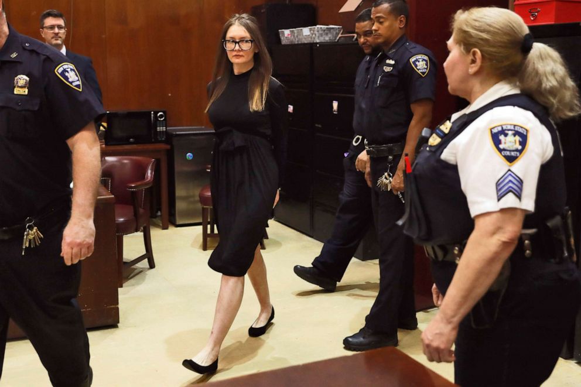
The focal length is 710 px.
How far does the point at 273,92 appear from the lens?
134 inches

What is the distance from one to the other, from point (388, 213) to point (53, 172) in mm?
1751

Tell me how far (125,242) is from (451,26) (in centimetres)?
429

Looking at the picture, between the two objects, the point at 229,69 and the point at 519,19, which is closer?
the point at 519,19

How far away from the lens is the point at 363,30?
450cm

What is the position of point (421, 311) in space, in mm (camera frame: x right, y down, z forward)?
(758, 682, 4070)

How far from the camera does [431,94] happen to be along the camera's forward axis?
3.42m

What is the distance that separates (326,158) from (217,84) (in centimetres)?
217

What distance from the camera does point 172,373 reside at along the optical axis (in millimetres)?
3277

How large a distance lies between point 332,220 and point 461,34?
379 centimetres

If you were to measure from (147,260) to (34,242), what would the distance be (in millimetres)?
2874

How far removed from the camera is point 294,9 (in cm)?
625

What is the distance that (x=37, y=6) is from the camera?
237 inches

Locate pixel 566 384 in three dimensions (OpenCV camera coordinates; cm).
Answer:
(122, 85, 313)

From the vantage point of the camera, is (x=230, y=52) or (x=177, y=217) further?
(x=177, y=217)

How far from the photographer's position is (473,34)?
5.56 ft

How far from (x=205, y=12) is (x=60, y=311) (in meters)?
4.84

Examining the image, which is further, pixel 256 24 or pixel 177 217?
pixel 177 217

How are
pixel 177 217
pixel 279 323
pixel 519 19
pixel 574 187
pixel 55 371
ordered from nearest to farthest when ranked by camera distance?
1. pixel 519 19
2. pixel 55 371
3. pixel 574 187
4. pixel 279 323
5. pixel 177 217

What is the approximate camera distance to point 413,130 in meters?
3.43

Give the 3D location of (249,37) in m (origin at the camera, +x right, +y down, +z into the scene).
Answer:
(-0.19, -0.73, 3.29)

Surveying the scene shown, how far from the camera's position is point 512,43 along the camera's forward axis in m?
1.69

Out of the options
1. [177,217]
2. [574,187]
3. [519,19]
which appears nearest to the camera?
[519,19]
